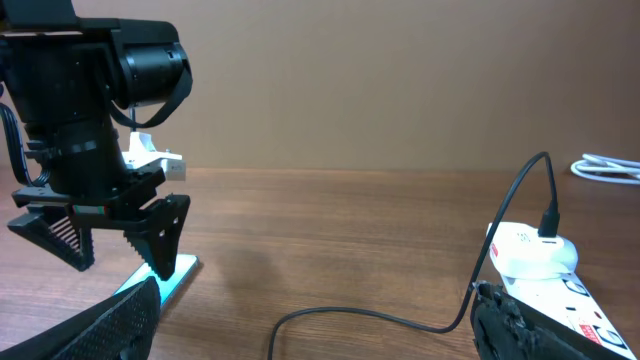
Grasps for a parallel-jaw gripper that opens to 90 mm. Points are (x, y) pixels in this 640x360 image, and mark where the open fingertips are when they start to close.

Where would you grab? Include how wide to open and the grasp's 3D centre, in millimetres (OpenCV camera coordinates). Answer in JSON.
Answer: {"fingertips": [[492, 214], [519, 222]], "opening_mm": 25, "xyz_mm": [191, 40, 327]}

